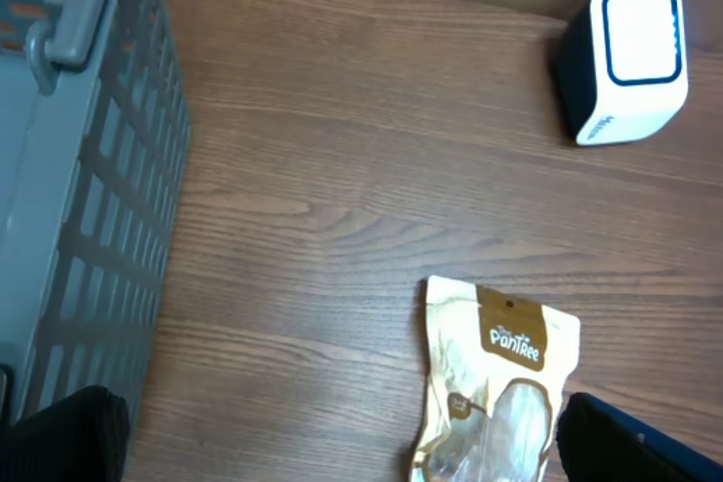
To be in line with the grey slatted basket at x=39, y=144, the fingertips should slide 10.3 cm left.
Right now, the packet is 31.4 cm from the gripper tips.
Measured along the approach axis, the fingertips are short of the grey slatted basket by 8.6 cm.
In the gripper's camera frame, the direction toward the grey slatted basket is up.
